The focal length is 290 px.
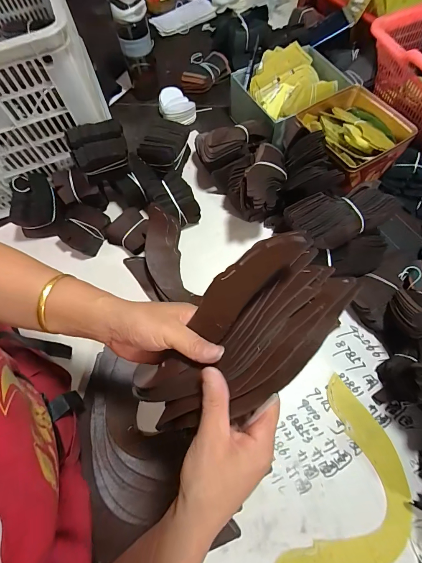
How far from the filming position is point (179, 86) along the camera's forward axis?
81.1 centimetres

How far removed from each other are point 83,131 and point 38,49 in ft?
0.417

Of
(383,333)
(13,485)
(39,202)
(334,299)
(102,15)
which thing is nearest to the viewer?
(13,485)

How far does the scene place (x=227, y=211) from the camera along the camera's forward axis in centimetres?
65.9

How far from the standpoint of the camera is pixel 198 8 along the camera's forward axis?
0.994 m

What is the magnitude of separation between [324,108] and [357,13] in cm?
33.6

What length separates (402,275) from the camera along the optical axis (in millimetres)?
564

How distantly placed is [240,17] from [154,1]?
13.84 inches

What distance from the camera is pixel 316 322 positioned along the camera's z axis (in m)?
0.259

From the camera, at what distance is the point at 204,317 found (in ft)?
0.889

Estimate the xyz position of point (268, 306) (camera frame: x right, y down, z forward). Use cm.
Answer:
(5.2, 2.3, 25.9)

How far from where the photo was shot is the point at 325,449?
47.1cm

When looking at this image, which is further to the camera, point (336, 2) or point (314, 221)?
point (336, 2)

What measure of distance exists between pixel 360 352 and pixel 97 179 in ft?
2.044

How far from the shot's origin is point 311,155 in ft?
1.706

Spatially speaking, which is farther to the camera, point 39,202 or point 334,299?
point 39,202

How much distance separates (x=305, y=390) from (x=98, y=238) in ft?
1.673

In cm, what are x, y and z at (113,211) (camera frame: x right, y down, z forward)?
(-22.9, -16.6, 67.4)

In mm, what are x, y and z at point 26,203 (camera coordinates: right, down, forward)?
(-377, -159, 586)

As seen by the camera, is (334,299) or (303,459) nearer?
(334,299)

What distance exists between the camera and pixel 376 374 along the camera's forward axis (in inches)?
20.34

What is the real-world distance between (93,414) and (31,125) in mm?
531

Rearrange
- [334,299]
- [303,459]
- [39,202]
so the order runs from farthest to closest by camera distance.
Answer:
[39,202]
[303,459]
[334,299]
